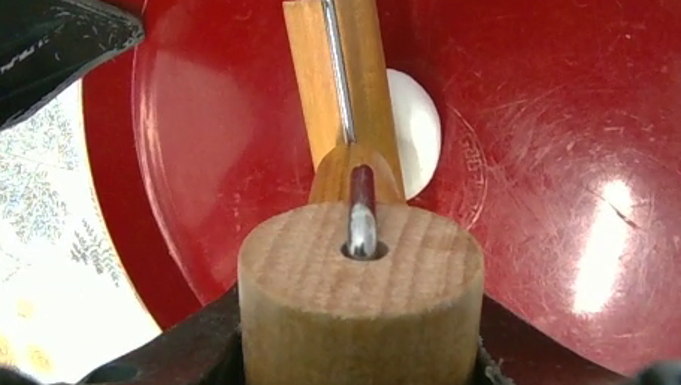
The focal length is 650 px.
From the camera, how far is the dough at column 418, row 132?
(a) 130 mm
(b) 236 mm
b
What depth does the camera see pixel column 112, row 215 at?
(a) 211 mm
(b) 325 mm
b
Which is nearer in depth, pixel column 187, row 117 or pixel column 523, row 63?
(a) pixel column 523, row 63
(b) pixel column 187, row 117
a
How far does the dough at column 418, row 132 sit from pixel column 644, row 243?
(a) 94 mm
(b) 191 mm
a
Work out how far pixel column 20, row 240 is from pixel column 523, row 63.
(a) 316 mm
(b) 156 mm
a
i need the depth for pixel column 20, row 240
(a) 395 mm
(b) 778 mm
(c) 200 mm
a
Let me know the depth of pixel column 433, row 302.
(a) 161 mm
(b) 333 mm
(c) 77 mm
c
